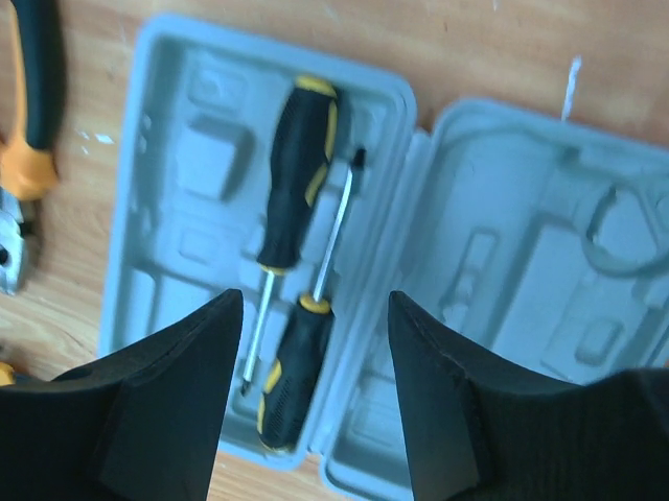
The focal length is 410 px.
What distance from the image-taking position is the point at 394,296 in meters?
0.139

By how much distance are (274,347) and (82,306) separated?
0.123 metres

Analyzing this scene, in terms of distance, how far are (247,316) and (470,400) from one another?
0.492 feet

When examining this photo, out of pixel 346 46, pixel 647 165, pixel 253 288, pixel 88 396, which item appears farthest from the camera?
pixel 253 288

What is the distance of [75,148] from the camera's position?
0.689 ft

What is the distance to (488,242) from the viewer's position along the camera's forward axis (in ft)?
0.600

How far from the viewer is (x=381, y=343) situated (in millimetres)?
198

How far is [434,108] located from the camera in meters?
0.179

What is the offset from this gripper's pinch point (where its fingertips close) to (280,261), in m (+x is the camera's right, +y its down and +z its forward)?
(-0.016, -0.013, 0.035)

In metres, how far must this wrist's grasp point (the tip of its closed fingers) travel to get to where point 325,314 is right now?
0.041

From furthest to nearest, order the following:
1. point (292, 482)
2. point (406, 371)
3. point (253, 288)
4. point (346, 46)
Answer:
point (292, 482) → point (253, 288) → point (346, 46) → point (406, 371)

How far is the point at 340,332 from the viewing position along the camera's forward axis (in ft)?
0.622

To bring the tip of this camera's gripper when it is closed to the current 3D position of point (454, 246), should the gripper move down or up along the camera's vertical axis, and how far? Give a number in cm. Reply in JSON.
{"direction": "up", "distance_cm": 2.0}

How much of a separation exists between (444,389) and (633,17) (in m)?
0.174

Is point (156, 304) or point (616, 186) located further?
point (156, 304)

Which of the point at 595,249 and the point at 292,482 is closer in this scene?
the point at 595,249

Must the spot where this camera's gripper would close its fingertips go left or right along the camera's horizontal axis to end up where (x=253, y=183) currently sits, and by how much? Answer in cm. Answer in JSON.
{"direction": "left", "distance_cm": 3.0}

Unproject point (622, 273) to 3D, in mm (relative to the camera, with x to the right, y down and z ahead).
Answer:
(125, 11, 172)

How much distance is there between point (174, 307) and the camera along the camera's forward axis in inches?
8.45

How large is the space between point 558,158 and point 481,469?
14.5 cm

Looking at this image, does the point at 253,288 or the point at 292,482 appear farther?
the point at 292,482

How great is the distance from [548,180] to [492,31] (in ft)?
0.218

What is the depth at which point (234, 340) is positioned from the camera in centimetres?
14.0

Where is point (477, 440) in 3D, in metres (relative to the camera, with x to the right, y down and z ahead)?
(0.022, 0.030, 0.062)

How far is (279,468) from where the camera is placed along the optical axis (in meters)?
0.214

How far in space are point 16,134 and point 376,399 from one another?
0.721ft

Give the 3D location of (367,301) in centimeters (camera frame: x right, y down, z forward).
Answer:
(1.6, 2.4, 18.4)
